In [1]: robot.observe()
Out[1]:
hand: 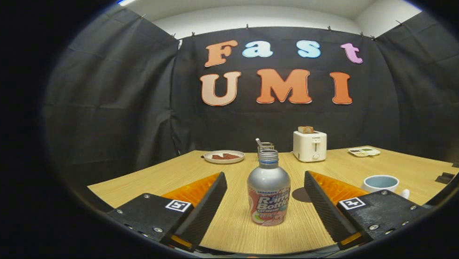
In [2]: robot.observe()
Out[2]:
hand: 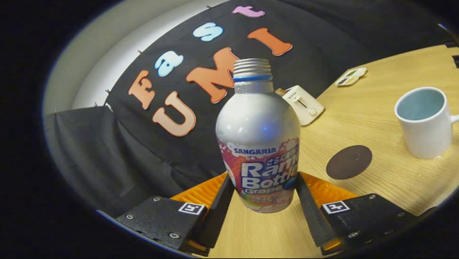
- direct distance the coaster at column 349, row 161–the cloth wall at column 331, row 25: 71.7 centimeters
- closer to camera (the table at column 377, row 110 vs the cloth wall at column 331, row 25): The table
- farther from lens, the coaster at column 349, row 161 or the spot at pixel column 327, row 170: The spot at pixel column 327, row 170
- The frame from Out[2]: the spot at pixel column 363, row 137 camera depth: 17.6 centimeters
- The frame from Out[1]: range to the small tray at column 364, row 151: 51.3 centimeters
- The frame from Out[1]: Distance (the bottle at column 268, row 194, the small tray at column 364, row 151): 65.5 centimeters
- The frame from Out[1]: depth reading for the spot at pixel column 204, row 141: 89.3 centimeters
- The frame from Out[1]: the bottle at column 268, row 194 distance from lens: 19.3 centimeters
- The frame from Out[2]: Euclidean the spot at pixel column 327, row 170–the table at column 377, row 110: 15.8 centimeters
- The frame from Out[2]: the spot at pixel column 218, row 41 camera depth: 61.2 centimeters
